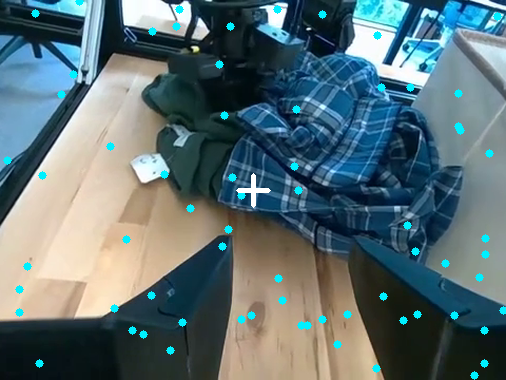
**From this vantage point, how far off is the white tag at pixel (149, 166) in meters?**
0.428

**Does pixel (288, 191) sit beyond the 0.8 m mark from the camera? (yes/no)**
no

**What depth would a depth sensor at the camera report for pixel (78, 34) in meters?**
0.613

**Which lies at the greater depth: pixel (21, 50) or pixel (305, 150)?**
pixel (21, 50)

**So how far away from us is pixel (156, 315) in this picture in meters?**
0.059

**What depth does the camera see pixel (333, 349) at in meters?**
0.314

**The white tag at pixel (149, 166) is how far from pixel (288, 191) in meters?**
0.187

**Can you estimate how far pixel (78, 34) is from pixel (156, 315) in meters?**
0.693

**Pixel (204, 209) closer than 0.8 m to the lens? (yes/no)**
yes

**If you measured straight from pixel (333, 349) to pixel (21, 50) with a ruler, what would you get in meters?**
2.683

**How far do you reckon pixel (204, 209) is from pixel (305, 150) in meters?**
0.138

